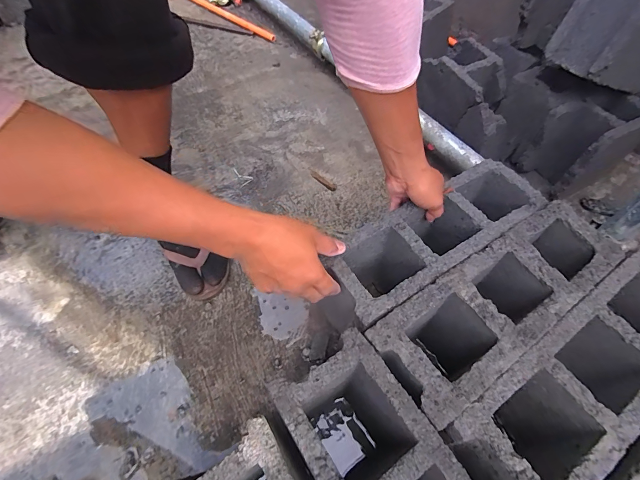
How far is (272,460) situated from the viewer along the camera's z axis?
0.323 metres

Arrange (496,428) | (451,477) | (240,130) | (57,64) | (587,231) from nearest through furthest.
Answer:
(451,477) < (496,428) < (57,64) < (587,231) < (240,130)

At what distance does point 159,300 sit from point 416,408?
1.527 feet

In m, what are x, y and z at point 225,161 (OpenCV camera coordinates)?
(-0.226, -0.191, 0.808)

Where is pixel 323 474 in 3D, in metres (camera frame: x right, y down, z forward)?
(0.004, 0.218, 0.313)

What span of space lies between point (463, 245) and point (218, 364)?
0.422 m

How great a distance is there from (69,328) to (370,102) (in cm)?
59.6

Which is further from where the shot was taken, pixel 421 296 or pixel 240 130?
pixel 240 130

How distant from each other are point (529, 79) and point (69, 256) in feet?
3.363

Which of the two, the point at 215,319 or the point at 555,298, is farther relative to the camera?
the point at 215,319

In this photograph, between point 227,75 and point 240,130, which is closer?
point 240,130

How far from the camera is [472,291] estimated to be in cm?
42.4

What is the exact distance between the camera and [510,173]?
548 mm

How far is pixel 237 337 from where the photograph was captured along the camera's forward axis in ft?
1.871

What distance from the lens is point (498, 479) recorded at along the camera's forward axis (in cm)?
35.2

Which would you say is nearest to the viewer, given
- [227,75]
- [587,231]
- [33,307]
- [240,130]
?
[587,231]

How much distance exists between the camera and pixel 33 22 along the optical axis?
14.84 inches

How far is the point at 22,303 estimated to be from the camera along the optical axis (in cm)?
59.0

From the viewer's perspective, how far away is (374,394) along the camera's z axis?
1.312 ft

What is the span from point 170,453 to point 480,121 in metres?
0.828

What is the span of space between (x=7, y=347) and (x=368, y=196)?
70.0 cm

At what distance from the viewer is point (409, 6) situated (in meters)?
0.288

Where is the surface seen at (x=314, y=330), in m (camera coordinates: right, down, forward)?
(-0.008, 0.155, 0.576)
